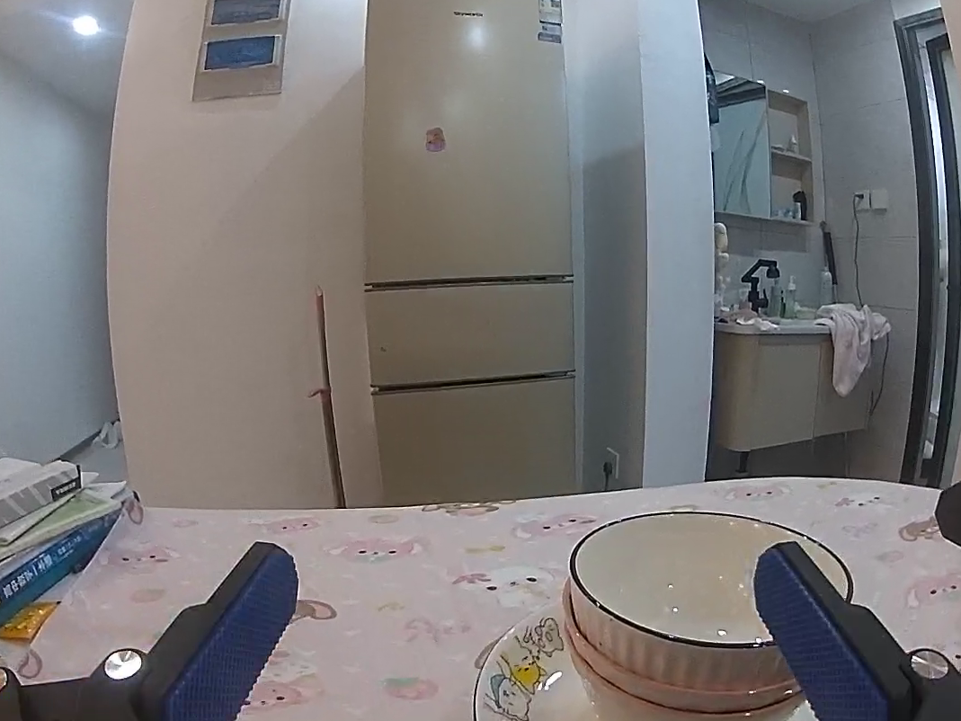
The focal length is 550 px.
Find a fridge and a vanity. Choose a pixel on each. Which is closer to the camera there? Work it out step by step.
Fridge: at (465, 109), depth ~ 122.9 cm
Vanity: at (775, 393), depth ~ 171.3 cm
Comparison: 122.9 < 171.3
Closer to the camera: fridge
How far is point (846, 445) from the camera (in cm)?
221.3
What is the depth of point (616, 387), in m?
1.771
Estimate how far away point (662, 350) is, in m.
1.578
